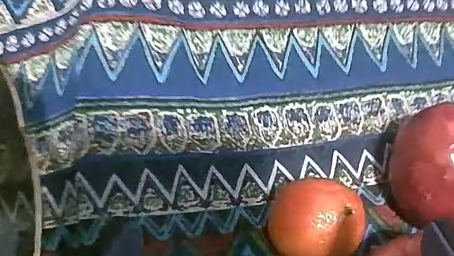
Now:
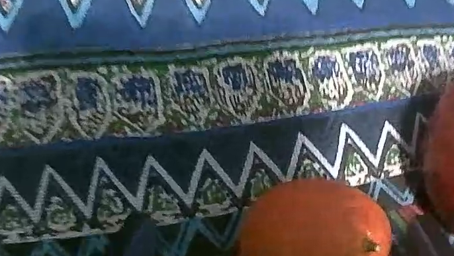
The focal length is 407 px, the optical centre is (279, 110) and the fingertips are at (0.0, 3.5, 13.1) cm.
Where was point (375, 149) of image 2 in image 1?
[357, 167]
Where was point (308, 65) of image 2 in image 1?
[311, 112]
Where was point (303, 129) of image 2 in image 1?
[308, 153]
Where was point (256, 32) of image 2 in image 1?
[278, 90]
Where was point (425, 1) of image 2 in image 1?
[394, 67]
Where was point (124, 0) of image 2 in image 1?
[191, 66]
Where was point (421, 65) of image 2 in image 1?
[390, 111]
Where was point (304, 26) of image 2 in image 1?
[309, 86]
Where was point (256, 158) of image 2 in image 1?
[278, 170]
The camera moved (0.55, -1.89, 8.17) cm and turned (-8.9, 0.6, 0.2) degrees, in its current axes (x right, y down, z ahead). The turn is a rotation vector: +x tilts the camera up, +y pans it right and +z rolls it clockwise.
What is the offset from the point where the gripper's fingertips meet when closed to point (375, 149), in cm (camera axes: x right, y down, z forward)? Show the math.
In image 1: (357, 167)
Lens distortion: small
Corrected for the turn = (357, 167) rotated by (8.9, -0.6, -0.2) degrees = (352, 103)
Disparity in y = 103 - 149 = -46 px
Pixels from centre = 103 - 110 = -7 px
Depth = (focal length * move down - pixels from centre * move ahead) / disparity = (407 * (-1.89) - (-7) * 8.17) / (-46) = (-769.23 - (-57.19)) / (-46) = -712.04 / (-46) = 15.5 cm
Right of the camera = (x - centre x) * depth / focal length = (375 - 279) * 15.5 / 407 = 3.7 cm
Down from the camera = (y - centre y) * depth / focal length = (149 - 110) * 15.5 / 407 = 1.5 cm
From the fingertips = (right, down, depth) - fingertips = (3.7, 1.5, 15.5) - (0.0, 3.5, 13.1) = (3.7, -2.0, 2.4) cm
Between the fingers? no
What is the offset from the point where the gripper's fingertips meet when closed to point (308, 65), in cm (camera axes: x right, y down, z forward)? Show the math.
In image 1: (311, 112)
Lens distortion: small
Corrected for the turn = (311, 112) rotated by (8.9, -0.6, -0.2) degrees = (307, 48)
Disparity in y = 48 - 65 = -17 px
Pixels from centre = 48 - 110 = -62 px
Depth = (focal length * move down - pixels from centre * move ahead) / disparity = (407 * (-1.89) - (-62) * 8.17) / (-17) = (-769.23 - (-506.54)) / (-17) = -262.69 / (-17) = 15.5 cm
Right of the camera = (x - centre x) * depth / focal length = (308 - 279) * 15.5 / 407 = 1.1 cm
Down from the camera = (y - centre y) * depth / focal length = (65 - 110) * 15.5 / 407 = -1.7 cm
From the fingertips = (right, down, depth) - fingertips = (1.1, -1.7, 15.5) - (0.0, 3.5, 13.1) = (1.1, -5.2, 2.4) cm
Between the fingers? no
